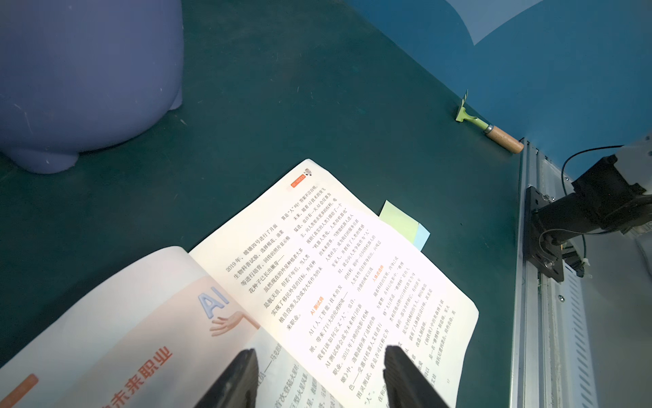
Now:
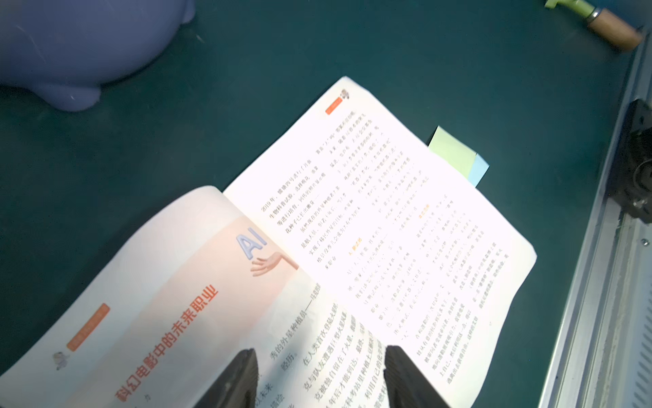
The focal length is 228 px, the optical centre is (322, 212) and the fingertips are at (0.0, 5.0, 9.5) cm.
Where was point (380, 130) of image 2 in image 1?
[338, 201]
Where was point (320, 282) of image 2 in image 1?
[281, 342]
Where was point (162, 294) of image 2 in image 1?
[107, 360]
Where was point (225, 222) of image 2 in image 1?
[188, 282]
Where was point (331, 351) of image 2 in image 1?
out of view
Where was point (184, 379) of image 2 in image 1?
out of view
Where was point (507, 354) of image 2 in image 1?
out of view
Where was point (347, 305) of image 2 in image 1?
[308, 367]
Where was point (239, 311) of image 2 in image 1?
[193, 376]
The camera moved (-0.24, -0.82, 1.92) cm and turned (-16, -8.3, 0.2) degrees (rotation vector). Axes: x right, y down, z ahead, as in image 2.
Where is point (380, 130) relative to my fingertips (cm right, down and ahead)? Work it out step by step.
Match in image 1: (338, 201)
Lens distortion: small
Corrected for the turn = (338, 201) rotated by (16, 8.3, -0.2) degrees = (374, 133)
Shift in x = 374 - 380 = -6 px, too small to triangulate
Depth: about 21.9 cm
Right of the camera: about 5.5 cm
Down from the camera: about -7.3 cm
From the fingertips = (right, down, depth) - fingertips = (5.5, -7.3, 21.9) - (0.0, 5.0, 9.5) = (5.5, -12.3, 12.4) cm
Is that point where the fingertips would close? no
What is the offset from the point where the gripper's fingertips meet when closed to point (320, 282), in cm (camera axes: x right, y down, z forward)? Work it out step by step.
Match in image 1: (281, 342)
Lens distortion: small, but non-square pixels can throw off triangulation
Depth: about 17.1 cm
Right of the camera: about -0.2 cm
Down from the camera: about 4.9 cm
From the fingertips = (right, down, depth) - fingertips = (-0.2, 4.9, 17.1) - (0.0, 5.0, 9.5) = (-0.2, -0.1, 7.6) cm
Is that point where the fingertips would close? no
